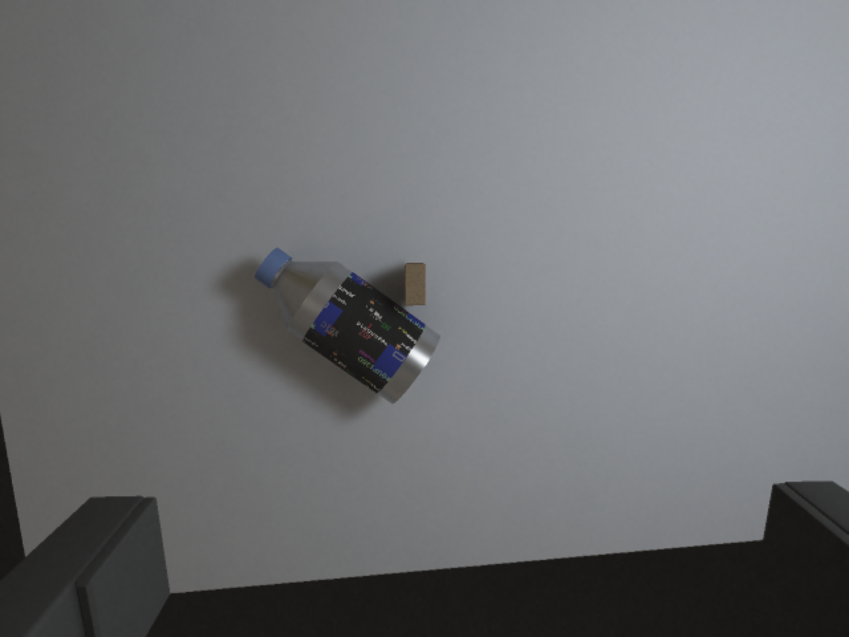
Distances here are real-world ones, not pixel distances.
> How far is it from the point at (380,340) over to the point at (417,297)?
About 0.04 metres
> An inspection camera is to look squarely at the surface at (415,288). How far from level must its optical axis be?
About 90 degrees
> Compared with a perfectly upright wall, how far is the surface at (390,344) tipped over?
About 73 degrees
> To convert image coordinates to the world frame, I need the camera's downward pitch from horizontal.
About 83 degrees
